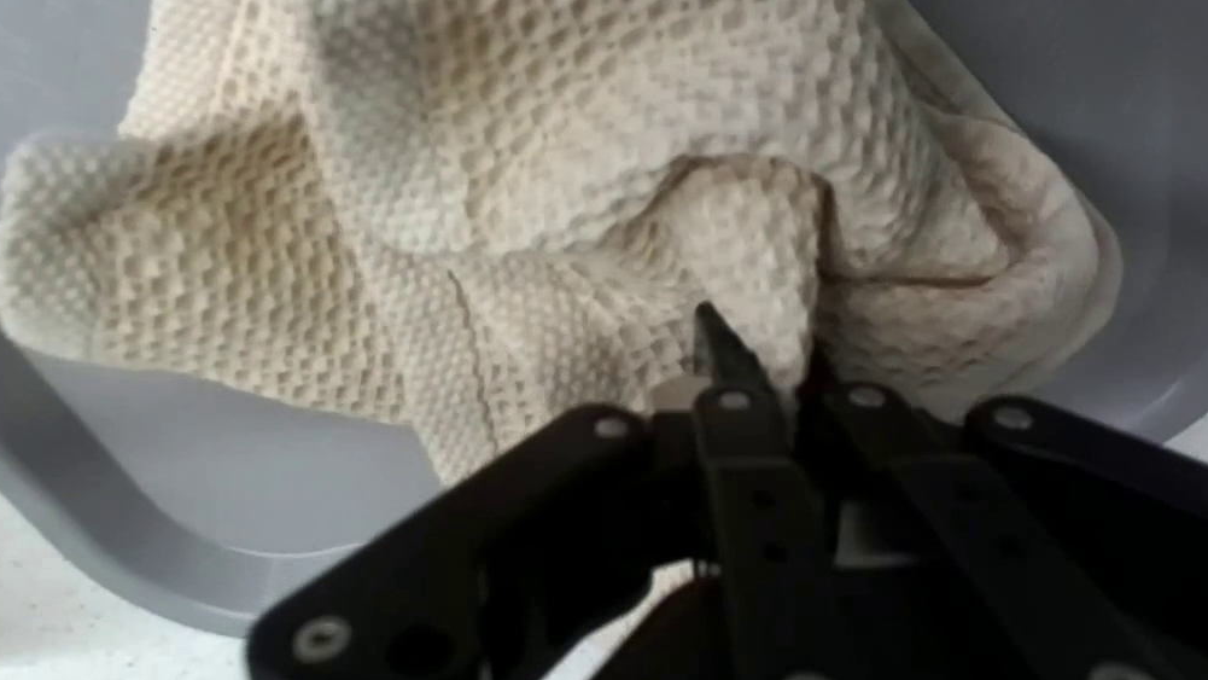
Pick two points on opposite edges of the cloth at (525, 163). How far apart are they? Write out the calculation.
True size ~ 18.1 cm
Opposite edges: (7, 163), (1054, 163)
Size in pixels = 1054 - 7 = 1047 px
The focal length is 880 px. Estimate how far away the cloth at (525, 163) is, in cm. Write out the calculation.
Depth = focal length * true size / size in pixels = 880 * 18.1 / 1047 = 15.2 cm
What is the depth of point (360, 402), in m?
0.180
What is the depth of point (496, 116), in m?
0.145
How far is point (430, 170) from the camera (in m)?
0.149
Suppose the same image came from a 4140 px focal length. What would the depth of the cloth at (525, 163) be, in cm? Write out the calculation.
Depth = focal length * true size / size in pixels = 4140 * 18.1 / 1047 = 71.6 cm
